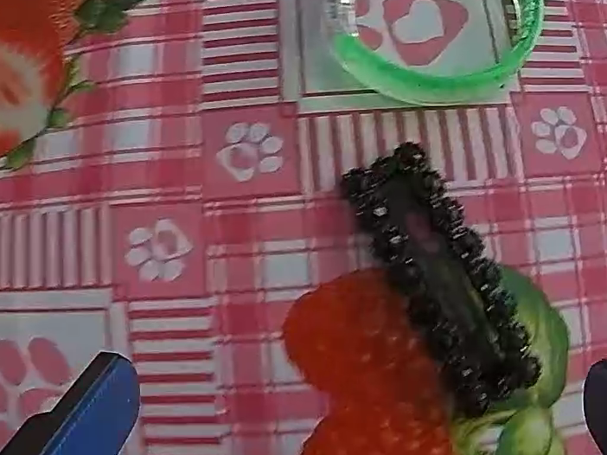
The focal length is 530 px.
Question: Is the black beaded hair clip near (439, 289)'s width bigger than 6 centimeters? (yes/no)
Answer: No

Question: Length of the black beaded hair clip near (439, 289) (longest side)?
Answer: It's about 7.9 centimeters long.

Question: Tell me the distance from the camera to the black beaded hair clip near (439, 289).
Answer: It's about 14.5 centimeters away.

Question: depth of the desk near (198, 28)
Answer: Somewhere near 16.4 centimeters.

